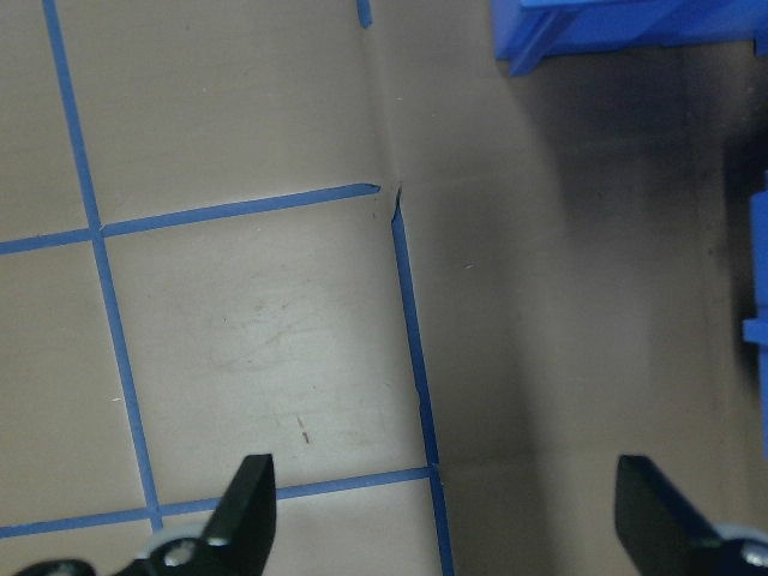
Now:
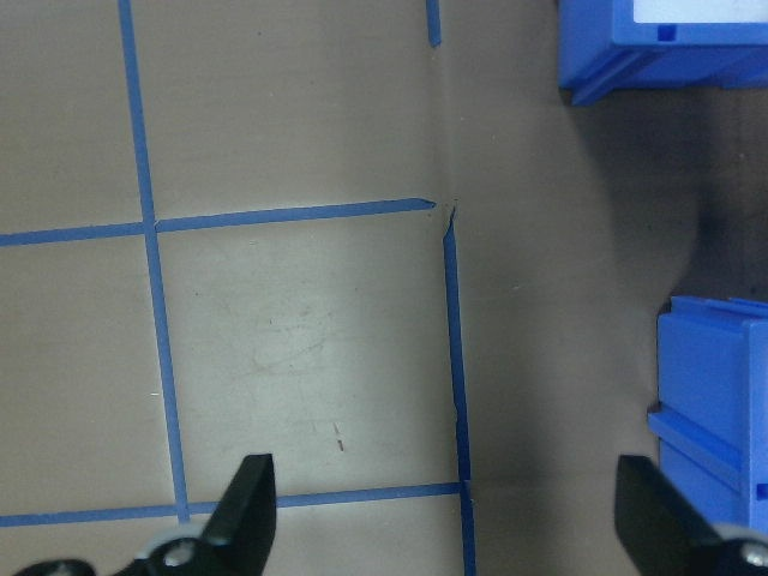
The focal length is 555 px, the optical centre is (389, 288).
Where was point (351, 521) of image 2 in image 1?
[322, 512]
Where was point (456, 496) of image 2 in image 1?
[426, 480]
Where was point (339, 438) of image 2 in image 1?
[303, 431]
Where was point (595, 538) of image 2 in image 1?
[569, 512]
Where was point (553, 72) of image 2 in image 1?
[489, 44]
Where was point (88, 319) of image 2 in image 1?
[43, 330]
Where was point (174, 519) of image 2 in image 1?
[147, 522]
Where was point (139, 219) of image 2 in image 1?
[85, 225]
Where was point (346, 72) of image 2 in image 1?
[278, 61]
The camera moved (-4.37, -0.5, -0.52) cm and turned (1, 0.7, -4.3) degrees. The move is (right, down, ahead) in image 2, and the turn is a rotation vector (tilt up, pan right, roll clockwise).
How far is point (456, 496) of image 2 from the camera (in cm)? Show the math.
Match in image 1: (426, 480)
Lens distortion: small
Without the rotation = (426, 480) rotated by (-1, -0.7, 4.3) degrees = (404, 493)
Shift in x = 404 - 456 = -52 px
Pixels from centre = 404 - 389 = 15 px
Depth = (focal length * move right - pixels from centre * move ahead) / shift = (555 * (-4.37) - 15 * (-0.52)) / (-52) = (-2425.35 - (-7.8)) / (-52) = -2417.55 / (-52) = 46.5 cm
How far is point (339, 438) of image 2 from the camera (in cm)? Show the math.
Match in image 1: (303, 431)
Lens distortion: small
Without the rotation = (303, 431) rotated by (-1, -0.7, 4.3) degrees = (285, 435)
Shift in x = 285 - 339 = -54 px
Pixels from centre = 285 - 389 = -104 px
Depth = (focal length * move right - pixels from centre * move ahead) / shift = (555 * (-4.37) - (-104) * (-0.52)) / (-54) = (-2425.35 - 54.08) / (-54) = -2479.43 / (-54) = 45.9 cm
